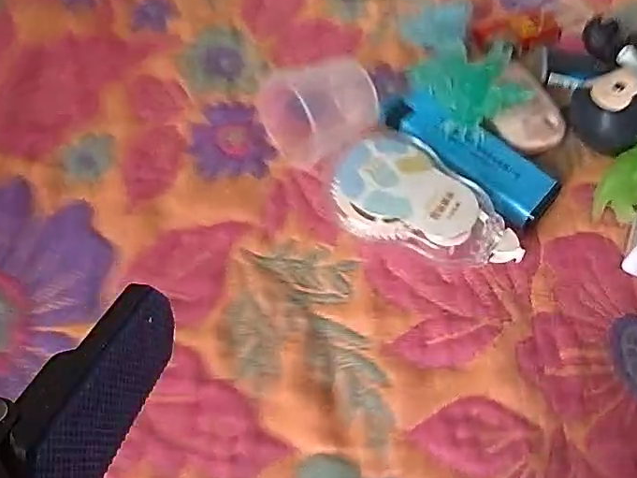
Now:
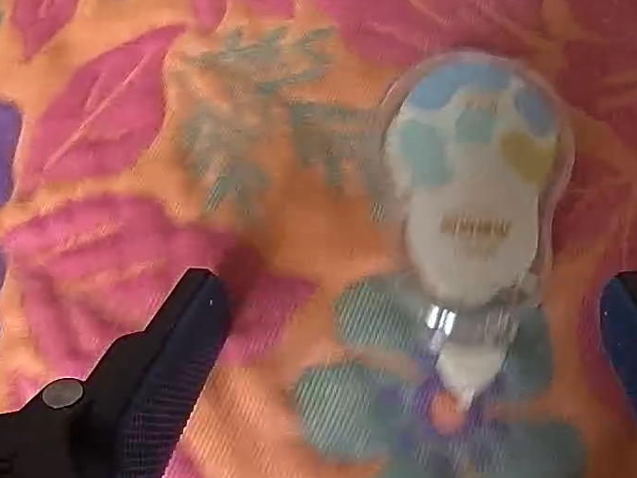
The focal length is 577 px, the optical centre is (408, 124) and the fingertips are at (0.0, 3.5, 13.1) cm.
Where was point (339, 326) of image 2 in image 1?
out of view
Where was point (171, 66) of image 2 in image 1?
[234, 258]
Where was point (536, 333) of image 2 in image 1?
out of view
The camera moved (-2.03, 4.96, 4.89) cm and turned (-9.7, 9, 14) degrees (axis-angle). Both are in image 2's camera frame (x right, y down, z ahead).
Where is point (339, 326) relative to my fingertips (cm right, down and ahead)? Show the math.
Same point in image 1: out of view, so can't triangulate
Depth ≈ 11.7 cm
Right of the camera ≈ -1.5 cm
Down from the camera ≈ 4.3 cm
Offset = (right, down, depth) - fingertips = (-1.5, 4.3, 11.7) - (0.0, 3.5, 13.1) = (-1.5, 0.8, -1.4) cm
If I closed now, would that point be between the fingertips? yes
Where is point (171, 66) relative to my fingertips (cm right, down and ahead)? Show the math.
Same point in image 1: (234, 258)
Lens distortion: too large to triangulate
Depth ≈ 15.0 cm
Right of the camera ≈ -6.6 cm
Down from the camera ≈ -1.6 cm
Offset = (right, down, depth) - fingertips = (-6.6, -1.6, 15.0) - (0.0, 3.5, 13.1) = (-6.6, -5.1, 1.9) cm
If I closed now, would that point be between the fingertips? no
